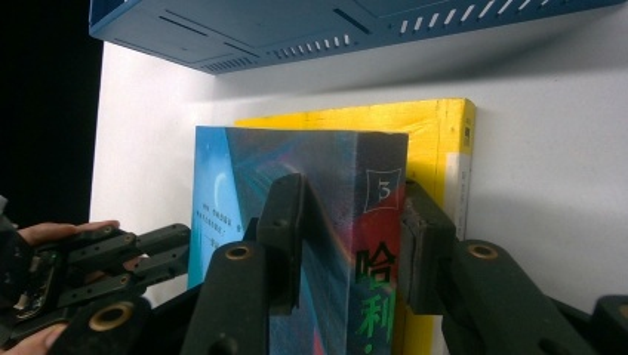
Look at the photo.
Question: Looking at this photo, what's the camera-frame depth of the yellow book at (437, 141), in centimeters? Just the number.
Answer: 12

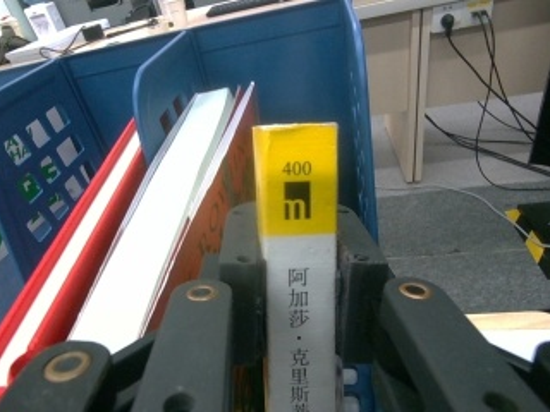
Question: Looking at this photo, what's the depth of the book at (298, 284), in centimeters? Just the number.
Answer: 8

